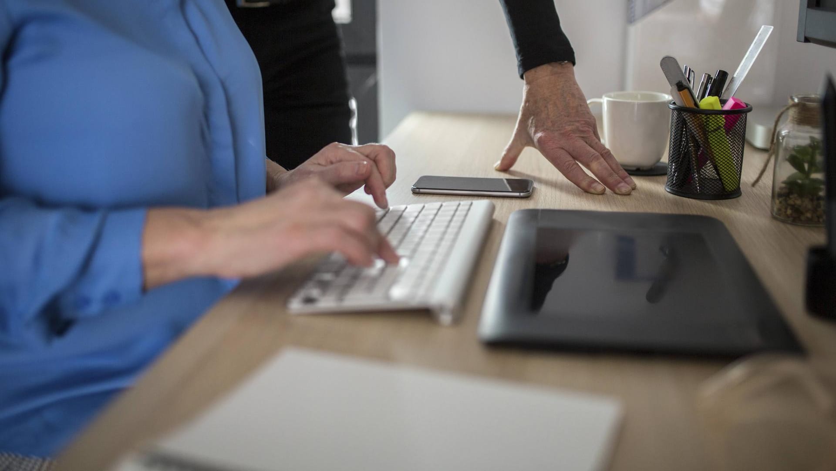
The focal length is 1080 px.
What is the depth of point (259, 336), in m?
0.81
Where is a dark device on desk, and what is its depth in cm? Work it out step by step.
Location: (627, 287)
Endpoints: (494, 272), (775, 307)
Span in pixels = √((775 − 494)² + (307 − 272)²) = 283 px
True span ≈ 22.7 cm
Distance from the camera = focal length × true span / span in pixels = 1080 × 22.7 / 283 = 86.6 cm
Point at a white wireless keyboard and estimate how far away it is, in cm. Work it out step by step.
Location: (418, 269)
Endpoints: (292, 312), (490, 224)
Span in pixels = √((490 − 292)² + (312 − 224)²) = 217 px
True span ≈ 17.6 cm
Distance from the camera = focal length × true span / span in pixels = 1080 × 17.6 / 217 = 87.6 cm
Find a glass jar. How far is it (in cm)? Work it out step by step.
Location: (799, 165)
Endpoints: (797, 222), (803, 95)
Span in pixels = √((803 − 797)² + (222 − 95)²) = 127 px
True span ≈ 12.4 cm
Distance from the camera = focal length × true span / span in pixels = 1080 × 12.4 / 127 = 105.4 cm
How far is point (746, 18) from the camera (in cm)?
160.9
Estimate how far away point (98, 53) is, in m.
0.90
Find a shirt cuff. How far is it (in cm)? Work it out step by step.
Location: (109, 267)
Endpoints: (83, 317), (143, 208)
Span in pixels = √((143 − 83)² + (317 − 208)²) = 124 px
True span ≈ 9.5 cm
Distance from the camera = focal length × true span / span in pixels = 1080 × 9.5 / 124 = 82.7 cm
